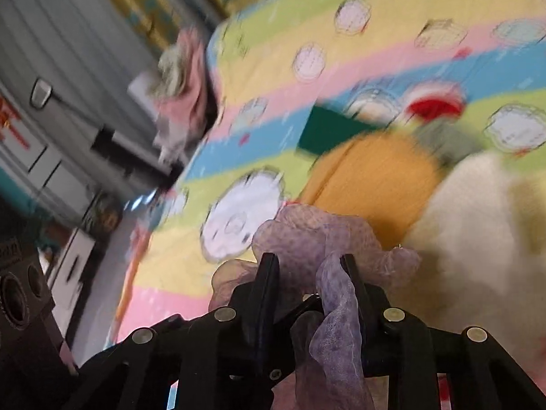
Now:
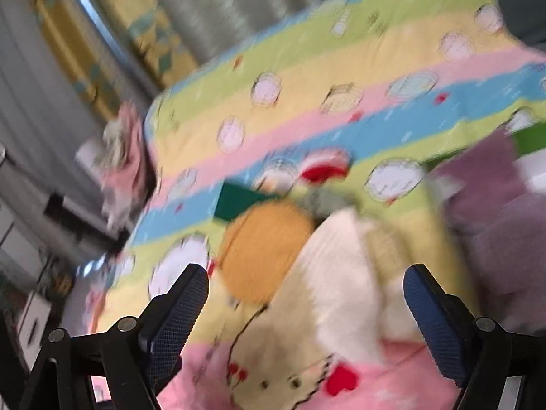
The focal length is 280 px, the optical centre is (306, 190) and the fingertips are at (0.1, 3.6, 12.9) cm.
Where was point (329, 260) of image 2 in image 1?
[470, 216]
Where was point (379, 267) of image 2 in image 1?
[531, 233]
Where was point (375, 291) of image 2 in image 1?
[525, 262]
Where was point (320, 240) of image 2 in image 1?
[457, 189]
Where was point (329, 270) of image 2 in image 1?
[469, 228]
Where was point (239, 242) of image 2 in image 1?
[339, 179]
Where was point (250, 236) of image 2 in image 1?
[356, 172]
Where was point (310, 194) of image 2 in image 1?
[428, 129]
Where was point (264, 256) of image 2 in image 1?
[378, 199]
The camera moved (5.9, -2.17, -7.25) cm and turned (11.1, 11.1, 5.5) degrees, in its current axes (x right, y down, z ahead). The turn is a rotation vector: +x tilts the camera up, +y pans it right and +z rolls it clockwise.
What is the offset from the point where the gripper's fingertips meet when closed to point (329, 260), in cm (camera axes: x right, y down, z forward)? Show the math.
Same point in image 1: (470, 216)
Lens distortion: too large to triangulate
Depth: about 25.1 cm
Right of the camera = (x - centre x) * depth / focal length = (329 - 306) * 25.1 / 280 = 2.1 cm
Down from the camera = (y - centre y) * depth / focal length = (260 - 190) * 25.1 / 280 = 6.3 cm
From the fingertips = (right, down, depth) - fingertips = (2.1, 6.3, 25.1) - (0.1, 3.6, 12.9) = (2.0, 2.7, 12.2) cm
If I closed now, would that point be between the fingertips? no
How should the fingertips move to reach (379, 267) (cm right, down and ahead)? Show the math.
Same point in image 1: (531, 233)
Lens distortion: too large to triangulate
Depth: about 24.0 cm
Right of the camera: about 6.6 cm
Down from the camera: about 7.0 cm
From the fingertips = (right, down, depth) - fingertips = (6.6, 7.0, 24.0) - (0.1, 3.6, 12.9) = (6.5, 3.4, 11.1) cm
If I closed now, would that point be between the fingertips? no
